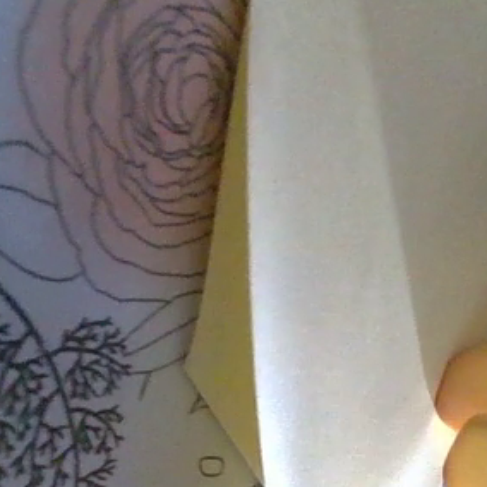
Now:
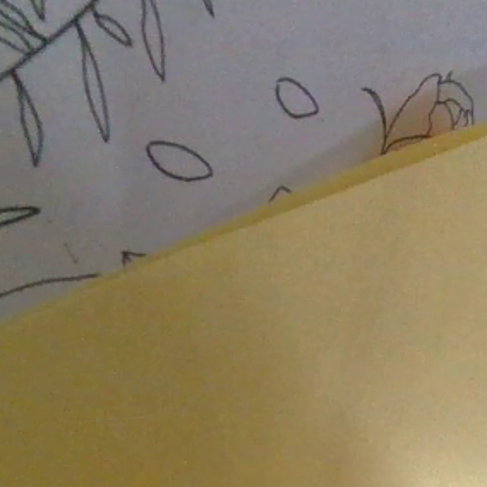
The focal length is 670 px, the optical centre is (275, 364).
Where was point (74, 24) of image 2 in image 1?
out of view
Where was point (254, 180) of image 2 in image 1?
out of view
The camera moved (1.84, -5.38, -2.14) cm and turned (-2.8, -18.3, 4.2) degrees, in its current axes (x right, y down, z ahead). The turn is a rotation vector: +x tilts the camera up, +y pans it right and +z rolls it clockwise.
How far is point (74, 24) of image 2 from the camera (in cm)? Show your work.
In image 1: out of view, so can't triangulate
Depth by eye ≈ 5.8 cm
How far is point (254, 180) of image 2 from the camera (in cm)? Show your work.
In image 1: out of view, so can't triangulate
Depth by eye ≈ 7.3 cm
